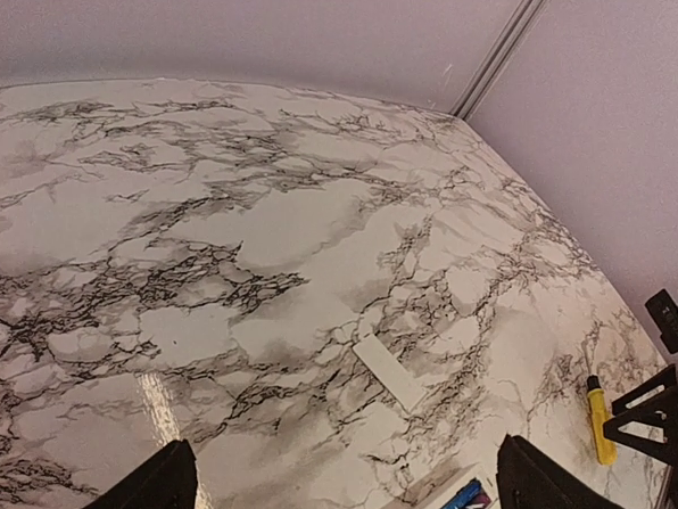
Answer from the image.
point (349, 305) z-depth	28.7 centimetres
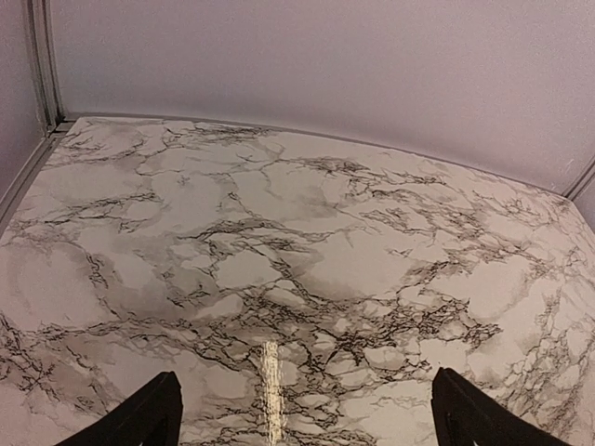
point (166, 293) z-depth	24.3 centimetres
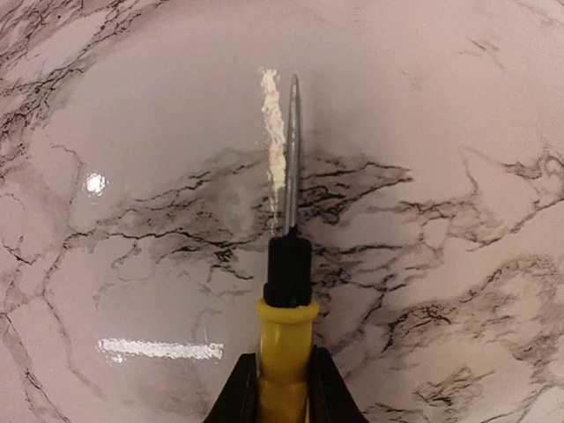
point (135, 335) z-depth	10.2 centimetres
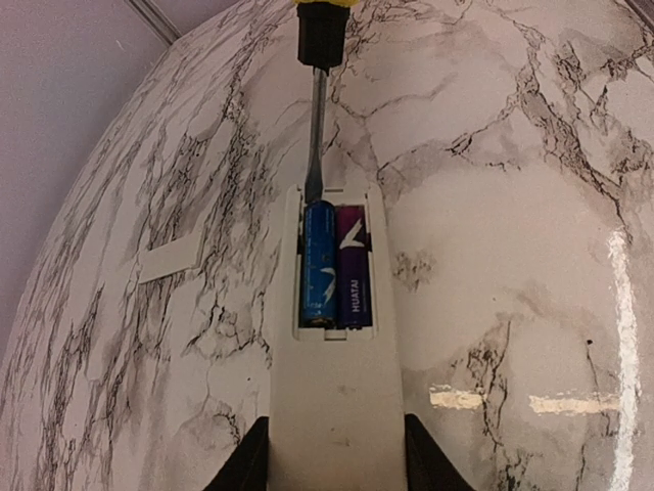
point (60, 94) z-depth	43.8 centimetres
